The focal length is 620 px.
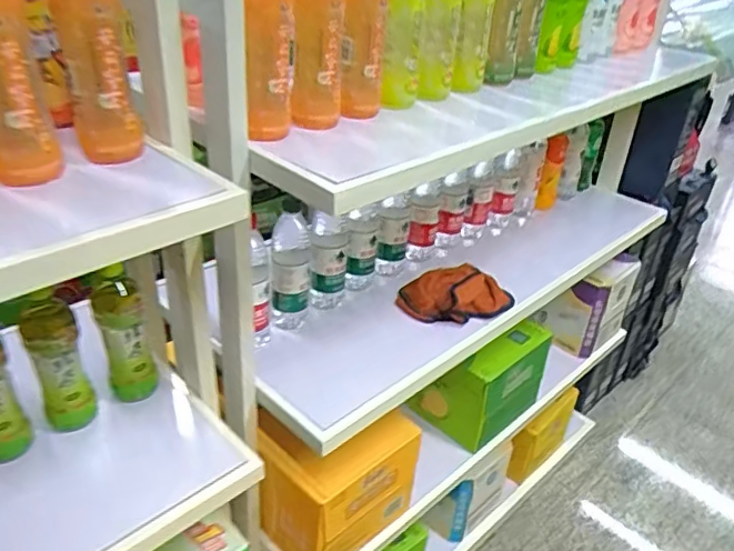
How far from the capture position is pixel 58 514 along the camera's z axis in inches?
32.20

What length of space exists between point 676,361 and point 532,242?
1.217 m

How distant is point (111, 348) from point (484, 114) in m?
0.741

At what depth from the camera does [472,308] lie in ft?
3.642

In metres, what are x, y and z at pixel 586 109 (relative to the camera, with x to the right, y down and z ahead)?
(0.350, -0.264, 0.989)

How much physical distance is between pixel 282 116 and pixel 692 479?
1.786 metres

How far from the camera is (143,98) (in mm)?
838

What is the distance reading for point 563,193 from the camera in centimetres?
160.4

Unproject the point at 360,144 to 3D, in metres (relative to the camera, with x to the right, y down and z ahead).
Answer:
(-0.009, -0.186, 0.884)

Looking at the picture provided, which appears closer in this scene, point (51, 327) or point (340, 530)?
point (51, 327)

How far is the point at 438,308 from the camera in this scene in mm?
1141

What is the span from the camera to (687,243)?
2.066m

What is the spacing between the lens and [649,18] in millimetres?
1401

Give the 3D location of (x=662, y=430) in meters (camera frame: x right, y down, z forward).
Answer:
(0.996, 0.522, 2.096)

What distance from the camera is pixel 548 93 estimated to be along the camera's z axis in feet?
4.052

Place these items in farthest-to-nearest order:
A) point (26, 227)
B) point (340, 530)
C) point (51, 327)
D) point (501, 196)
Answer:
point (501, 196) > point (340, 530) > point (51, 327) > point (26, 227)

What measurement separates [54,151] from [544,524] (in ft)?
5.214

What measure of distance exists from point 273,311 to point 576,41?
0.789 m

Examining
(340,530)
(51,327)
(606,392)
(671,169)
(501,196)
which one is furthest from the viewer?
(606,392)

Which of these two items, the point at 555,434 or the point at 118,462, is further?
the point at 555,434

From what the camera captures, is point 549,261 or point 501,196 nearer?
point 501,196

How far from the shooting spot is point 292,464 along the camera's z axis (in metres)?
1.037

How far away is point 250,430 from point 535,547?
103.8 centimetres
